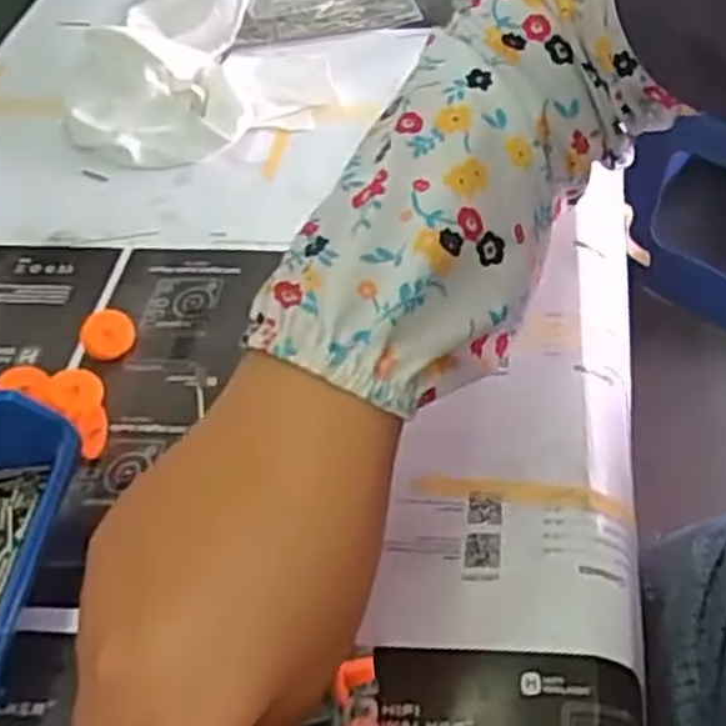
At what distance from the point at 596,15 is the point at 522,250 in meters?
0.09

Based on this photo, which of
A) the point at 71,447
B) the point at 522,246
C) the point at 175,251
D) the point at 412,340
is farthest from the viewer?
the point at 175,251

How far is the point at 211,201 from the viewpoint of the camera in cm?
49.8

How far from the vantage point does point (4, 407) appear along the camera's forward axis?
1.202 ft

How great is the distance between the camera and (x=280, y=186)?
1.641ft

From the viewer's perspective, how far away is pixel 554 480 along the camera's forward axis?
37.6 cm

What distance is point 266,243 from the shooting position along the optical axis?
47.7cm

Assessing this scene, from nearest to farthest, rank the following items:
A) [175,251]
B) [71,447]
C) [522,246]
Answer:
[522,246] < [71,447] < [175,251]

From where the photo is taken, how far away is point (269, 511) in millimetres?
253

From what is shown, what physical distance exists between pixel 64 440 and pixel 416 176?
17.3 cm

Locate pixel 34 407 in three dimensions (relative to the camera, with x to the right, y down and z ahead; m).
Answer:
(-0.121, 0.013, 0.364)

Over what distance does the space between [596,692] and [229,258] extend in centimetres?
26.9

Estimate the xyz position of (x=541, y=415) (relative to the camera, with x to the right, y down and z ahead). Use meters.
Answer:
(0.079, 0.022, 0.388)

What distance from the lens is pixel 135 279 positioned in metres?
0.47

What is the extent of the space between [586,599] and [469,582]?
45mm

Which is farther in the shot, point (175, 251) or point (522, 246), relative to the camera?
point (175, 251)

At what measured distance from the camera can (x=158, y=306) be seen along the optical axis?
0.46 metres

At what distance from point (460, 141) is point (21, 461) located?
217 millimetres

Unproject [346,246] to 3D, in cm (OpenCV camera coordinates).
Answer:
(-0.5, -3.7, 27.7)

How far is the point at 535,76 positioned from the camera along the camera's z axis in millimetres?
308

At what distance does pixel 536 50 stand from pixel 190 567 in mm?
205

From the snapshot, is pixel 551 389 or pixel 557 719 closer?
pixel 557 719
